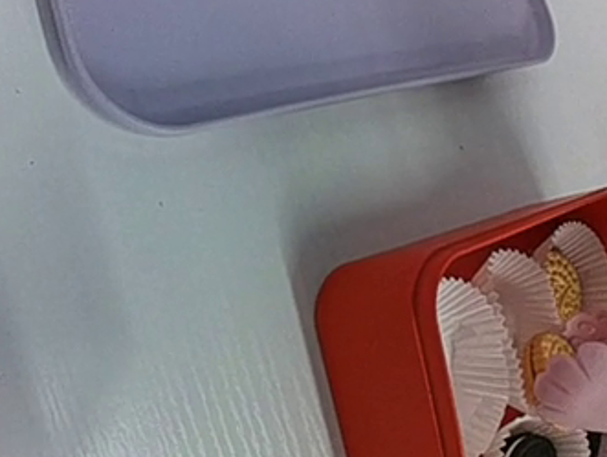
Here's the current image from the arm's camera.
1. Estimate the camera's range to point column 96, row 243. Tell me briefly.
7.5 inches, roughly.
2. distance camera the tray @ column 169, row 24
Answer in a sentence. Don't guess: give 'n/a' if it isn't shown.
That's 8.5 inches.
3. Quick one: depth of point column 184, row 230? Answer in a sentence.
Its depth is about 8.3 inches.
